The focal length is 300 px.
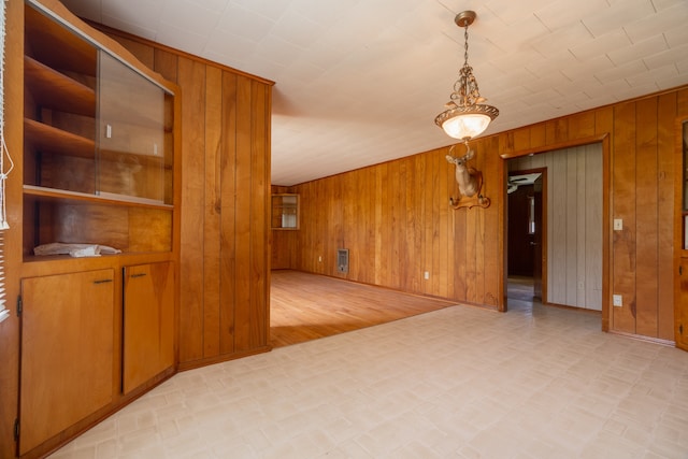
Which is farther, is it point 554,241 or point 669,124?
point 554,241

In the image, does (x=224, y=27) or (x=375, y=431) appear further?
(x=224, y=27)

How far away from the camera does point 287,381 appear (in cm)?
220

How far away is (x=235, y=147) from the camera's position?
2613 mm

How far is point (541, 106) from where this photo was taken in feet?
11.0

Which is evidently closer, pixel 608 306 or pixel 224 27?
pixel 224 27

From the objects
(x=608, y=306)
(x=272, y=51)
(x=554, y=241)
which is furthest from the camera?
(x=554, y=241)

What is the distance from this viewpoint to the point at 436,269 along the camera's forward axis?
5070mm

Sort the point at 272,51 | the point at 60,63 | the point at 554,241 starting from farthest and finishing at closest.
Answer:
1. the point at 554,241
2. the point at 272,51
3. the point at 60,63

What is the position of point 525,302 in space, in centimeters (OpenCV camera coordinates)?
(293, 118, 487)

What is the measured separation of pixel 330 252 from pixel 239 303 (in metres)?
4.95

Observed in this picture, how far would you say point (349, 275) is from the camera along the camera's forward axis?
694 centimetres

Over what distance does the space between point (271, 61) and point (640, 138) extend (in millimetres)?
3749

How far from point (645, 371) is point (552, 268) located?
251 cm

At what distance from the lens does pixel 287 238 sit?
8.88m

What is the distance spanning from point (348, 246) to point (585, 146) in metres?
4.56

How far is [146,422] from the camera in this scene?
1692mm

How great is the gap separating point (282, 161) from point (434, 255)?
11.2ft

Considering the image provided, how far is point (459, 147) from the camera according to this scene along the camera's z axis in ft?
15.5

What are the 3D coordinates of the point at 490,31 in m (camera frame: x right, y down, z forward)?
(1.02, -1.38, 2.10)

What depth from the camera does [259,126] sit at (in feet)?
9.04

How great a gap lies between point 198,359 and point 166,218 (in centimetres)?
114

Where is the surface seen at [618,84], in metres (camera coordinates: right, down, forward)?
(2.59, -1.37, 2.85)
